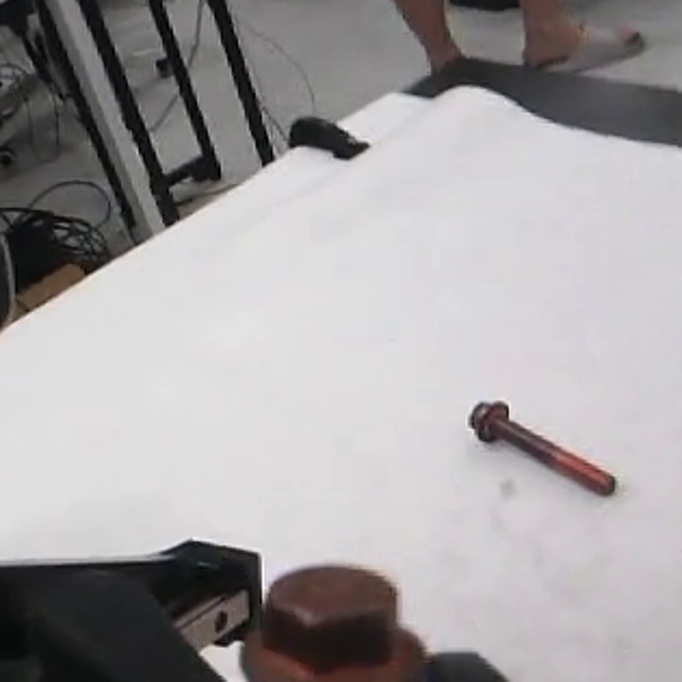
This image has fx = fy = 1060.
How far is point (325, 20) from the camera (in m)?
3.258
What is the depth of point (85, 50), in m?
1.886
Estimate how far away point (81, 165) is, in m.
2.855
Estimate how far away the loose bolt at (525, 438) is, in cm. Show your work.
True size ≈ 7.4 cm
Opposite edges: (472, 412), (615, 483)
Size in pixels = √((615 − 472)² + (483 − 412)²) = 160 px
Distance = focal length × true size ÷ size in pixels = 1060 × 7.4 ÷ 160 = 49.0 cm
